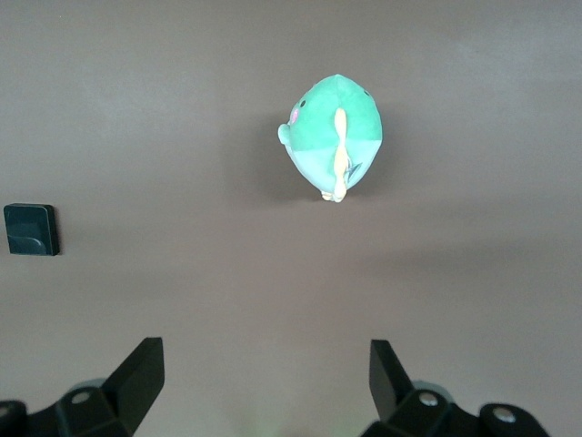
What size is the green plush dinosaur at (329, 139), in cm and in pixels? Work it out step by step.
True size ≈ 11.1 cm
Opposite edges: (300, 172), (369, 95)
Size in pixels = √((369 − 300)² + (172 − 95)²) = 103 px
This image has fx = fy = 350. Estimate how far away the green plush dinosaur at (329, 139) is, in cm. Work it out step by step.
Distance from the camera = focal length × true size / size in pixels = 350 × 11.1 / 103 = 37.7 cm
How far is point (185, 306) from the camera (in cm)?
60.9
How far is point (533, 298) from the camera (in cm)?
58.7
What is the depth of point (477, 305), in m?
0.593
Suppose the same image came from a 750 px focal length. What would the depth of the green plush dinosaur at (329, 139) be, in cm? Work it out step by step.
Distance from the camera = focal length × true size / size in pixels = 750 × 11.1 / 103 = 80.8 cm
